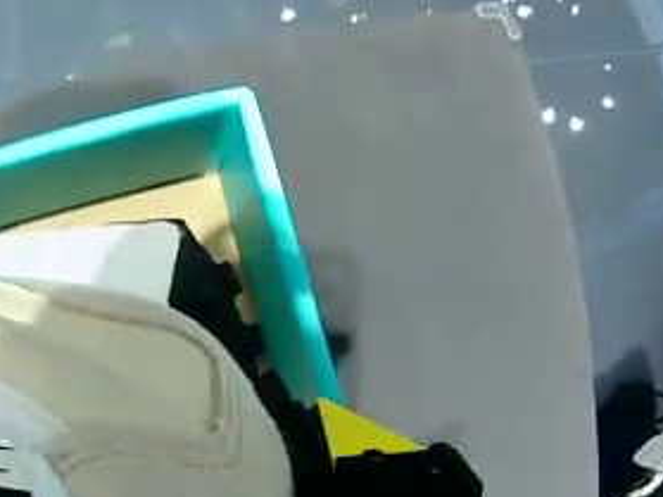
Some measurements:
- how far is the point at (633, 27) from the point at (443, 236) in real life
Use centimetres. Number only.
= 162.9
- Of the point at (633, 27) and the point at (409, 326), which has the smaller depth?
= point at (409, 326)
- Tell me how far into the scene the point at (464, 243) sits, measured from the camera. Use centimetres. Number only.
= 38.2
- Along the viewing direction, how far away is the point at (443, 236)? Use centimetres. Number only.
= 37.7
